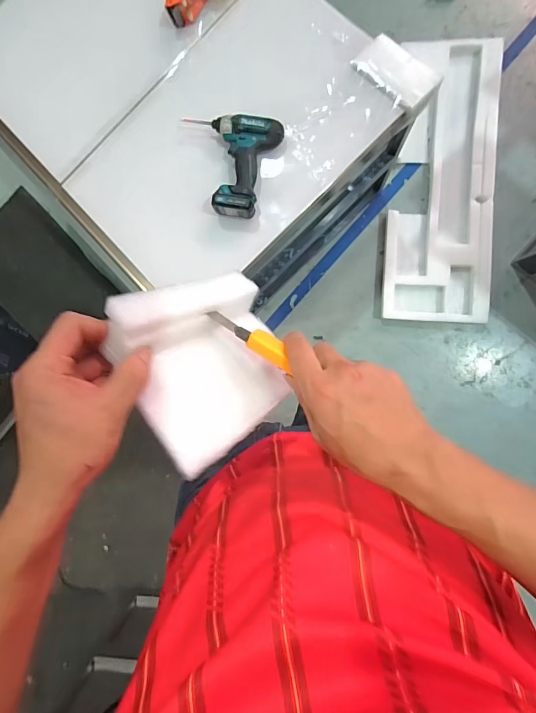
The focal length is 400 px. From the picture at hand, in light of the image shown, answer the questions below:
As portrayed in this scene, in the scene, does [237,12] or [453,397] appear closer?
[237,12]

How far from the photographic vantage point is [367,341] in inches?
52.77

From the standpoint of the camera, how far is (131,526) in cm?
148.3

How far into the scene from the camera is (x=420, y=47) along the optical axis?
1203mm

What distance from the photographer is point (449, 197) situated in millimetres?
1252

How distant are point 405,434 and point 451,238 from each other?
3.720 ft

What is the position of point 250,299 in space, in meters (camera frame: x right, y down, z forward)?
(-0.021, -0.065, 0.438)

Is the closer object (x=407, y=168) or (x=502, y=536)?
(x=502, y=536)

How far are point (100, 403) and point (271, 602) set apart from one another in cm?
17.7

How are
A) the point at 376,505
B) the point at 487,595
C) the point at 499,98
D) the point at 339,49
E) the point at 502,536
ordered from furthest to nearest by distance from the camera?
the point at 499,98
the point at 339,49
the point at 376,505
the point at 487,595
the point at 502,536

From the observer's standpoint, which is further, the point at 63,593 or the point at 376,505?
the point at 63,593

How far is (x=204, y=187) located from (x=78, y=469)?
0.780 metres

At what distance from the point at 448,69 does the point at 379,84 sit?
0.672 m

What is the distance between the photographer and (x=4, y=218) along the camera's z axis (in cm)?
139.2

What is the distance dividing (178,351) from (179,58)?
78.7cm

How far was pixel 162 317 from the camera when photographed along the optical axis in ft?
1.085

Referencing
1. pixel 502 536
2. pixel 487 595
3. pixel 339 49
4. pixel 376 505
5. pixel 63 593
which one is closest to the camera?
pixel 502 536

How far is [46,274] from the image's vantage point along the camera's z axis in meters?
1.452

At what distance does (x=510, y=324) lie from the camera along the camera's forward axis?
1285 mm

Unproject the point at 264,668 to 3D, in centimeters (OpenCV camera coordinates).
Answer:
(-0.3, 18.0, 24.9)

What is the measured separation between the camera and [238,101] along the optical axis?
0.840 meters

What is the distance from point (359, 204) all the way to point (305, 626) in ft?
4.076

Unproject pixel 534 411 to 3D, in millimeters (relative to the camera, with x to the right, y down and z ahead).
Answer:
(819, 162, 1283)
